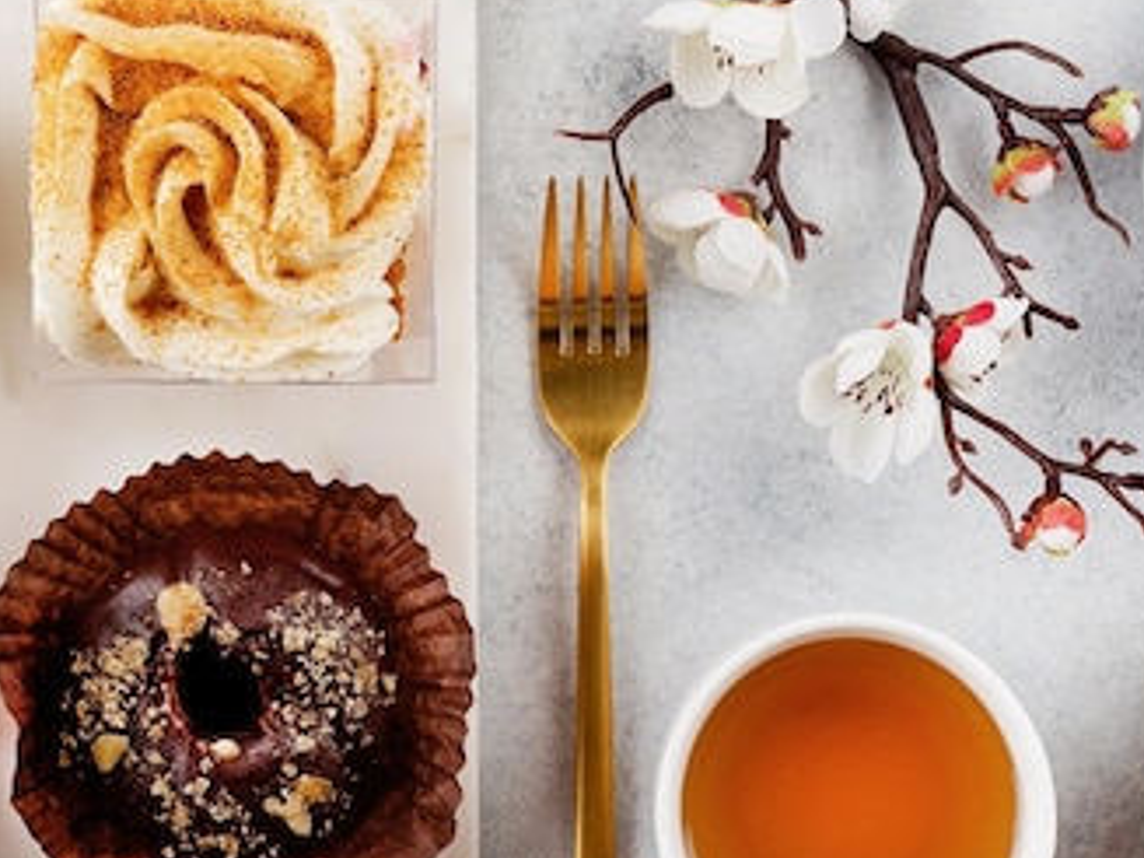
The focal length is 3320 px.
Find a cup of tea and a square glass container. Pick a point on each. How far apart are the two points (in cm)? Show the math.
Cup of tea: pixel (858, 828), depth: about 67.2 cm
Square glass container: pixel (215, 166), depth: about 63.6 cm
Offset across the image: about 18.2 cm
Depth offset = 67.2 - 63.6 = 3.6 cm
Total distance = sqrt(offset across the image^2 + depth offset^2) = sqrt(18.2^2 + 3.6^2) = 18.6 cm
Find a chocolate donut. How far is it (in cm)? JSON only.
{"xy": [229, 698], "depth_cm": 65.0}
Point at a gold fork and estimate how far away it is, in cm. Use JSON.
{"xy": [589, 432], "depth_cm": 68.5}
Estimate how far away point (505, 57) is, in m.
0.692
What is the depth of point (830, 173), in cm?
69.3
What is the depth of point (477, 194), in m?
0.689
